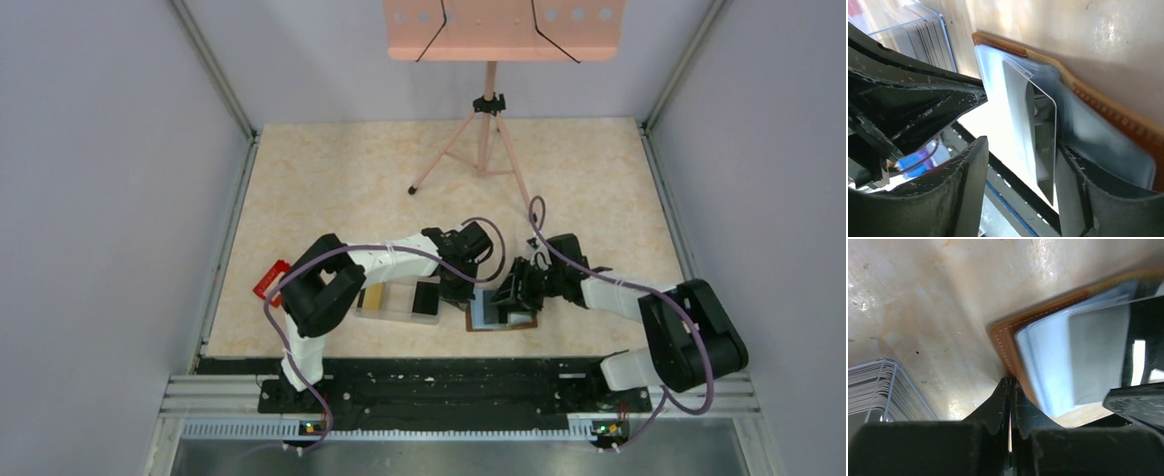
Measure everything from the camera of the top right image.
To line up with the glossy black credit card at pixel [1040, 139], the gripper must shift right.
